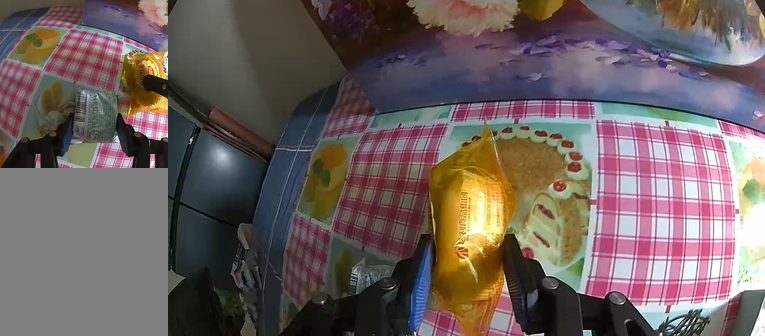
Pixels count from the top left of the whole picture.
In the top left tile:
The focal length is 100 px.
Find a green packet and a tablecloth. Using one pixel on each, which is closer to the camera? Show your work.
Green packet: pixel (97, 116), depth ≈ 10.6 cm
Tablecloth: pixel (86, 52), depth ≈ 17.3 cm
Comparison: 10.6 < 17.3
Closer: green packet
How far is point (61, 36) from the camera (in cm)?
18.5
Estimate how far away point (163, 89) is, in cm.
8.8
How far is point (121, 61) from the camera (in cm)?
17.3
